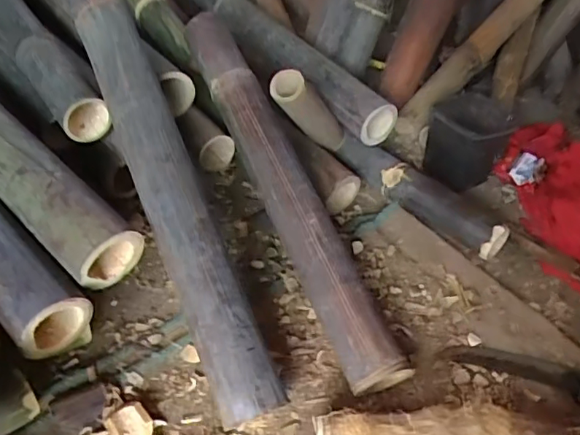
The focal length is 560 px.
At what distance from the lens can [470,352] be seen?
27.39 inches

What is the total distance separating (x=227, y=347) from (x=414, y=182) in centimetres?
42.9

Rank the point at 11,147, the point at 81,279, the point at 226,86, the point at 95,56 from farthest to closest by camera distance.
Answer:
1. the point at 226,86
2. the point at 95,56
3. the point at 11,147
4. the point at 81,279

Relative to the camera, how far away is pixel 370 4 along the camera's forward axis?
3.548ft

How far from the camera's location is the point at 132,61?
67.9cm

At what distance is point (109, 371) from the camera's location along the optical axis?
2.064 ft

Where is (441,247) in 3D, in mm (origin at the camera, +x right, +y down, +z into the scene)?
(226, 45, 832)

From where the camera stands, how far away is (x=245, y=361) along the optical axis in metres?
0.569

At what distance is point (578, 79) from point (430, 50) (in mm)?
332

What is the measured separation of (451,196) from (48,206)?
1.840ft

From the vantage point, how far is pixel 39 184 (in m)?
0.612

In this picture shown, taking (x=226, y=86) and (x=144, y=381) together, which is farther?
(x=226, y=86)

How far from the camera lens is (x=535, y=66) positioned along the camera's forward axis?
115.8 centimetres

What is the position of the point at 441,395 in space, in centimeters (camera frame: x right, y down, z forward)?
(17.6, 20.7, 64.9)

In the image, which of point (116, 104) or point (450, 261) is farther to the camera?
point (450, 261)

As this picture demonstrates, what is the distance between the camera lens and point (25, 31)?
2.717 ft

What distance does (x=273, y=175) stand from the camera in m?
0.725

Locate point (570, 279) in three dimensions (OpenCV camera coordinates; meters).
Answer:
(0.399, 0.089, 0.789)

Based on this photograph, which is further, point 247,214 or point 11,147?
point 247,214

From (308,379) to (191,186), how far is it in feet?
0.860

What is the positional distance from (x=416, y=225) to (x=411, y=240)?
33 millimetres

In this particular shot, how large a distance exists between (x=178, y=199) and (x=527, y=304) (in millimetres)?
499

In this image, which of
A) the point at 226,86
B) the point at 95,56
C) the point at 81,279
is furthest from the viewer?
the point at 226,86
